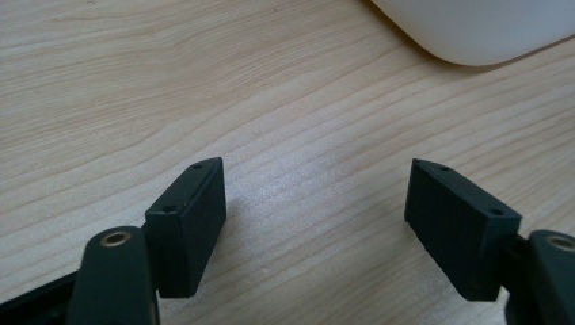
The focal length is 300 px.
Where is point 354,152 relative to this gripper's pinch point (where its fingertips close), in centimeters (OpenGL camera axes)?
(1.8, 1.2, -1.0)

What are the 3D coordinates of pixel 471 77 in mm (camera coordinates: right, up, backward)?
(90, 42, -144)

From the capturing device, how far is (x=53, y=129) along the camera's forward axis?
0.408 ft

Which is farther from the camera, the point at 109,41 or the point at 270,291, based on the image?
the point at 109,41

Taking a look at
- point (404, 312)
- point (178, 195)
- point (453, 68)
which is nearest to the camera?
point (178, 195)

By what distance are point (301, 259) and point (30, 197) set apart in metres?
0.104

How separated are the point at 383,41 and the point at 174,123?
11.3 cm

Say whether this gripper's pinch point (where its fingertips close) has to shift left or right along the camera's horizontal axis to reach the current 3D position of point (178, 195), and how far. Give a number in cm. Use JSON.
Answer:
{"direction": "left", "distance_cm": 3.6}

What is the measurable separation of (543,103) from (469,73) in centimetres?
3.5

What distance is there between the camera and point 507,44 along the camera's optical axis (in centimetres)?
12.7

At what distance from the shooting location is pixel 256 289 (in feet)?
0.320

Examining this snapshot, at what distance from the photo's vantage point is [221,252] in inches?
4.06

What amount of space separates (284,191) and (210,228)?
4.0cm

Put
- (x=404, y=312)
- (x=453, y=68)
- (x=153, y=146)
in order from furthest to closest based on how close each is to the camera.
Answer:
(x=453, y=68), (x=153, y=146), (x=404, y=312)

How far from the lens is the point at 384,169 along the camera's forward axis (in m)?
0.120

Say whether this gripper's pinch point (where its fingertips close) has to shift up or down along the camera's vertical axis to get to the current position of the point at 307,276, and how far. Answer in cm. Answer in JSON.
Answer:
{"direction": "down", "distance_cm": 3.1}

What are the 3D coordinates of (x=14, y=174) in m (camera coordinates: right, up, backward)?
(-0.107, -0.004, -0.115)

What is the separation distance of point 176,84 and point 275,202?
75mm

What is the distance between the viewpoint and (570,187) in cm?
11.6

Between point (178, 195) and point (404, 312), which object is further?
point (404, 312)

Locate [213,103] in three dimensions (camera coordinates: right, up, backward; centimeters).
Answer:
(-3.3, 2.7, -13.3)

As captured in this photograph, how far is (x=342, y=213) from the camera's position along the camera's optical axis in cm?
11.1

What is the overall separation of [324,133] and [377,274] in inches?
2.33

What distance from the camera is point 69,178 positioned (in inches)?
4.51

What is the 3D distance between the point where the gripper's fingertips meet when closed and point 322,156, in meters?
0.014

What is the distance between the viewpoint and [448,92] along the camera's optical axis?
0.456ft
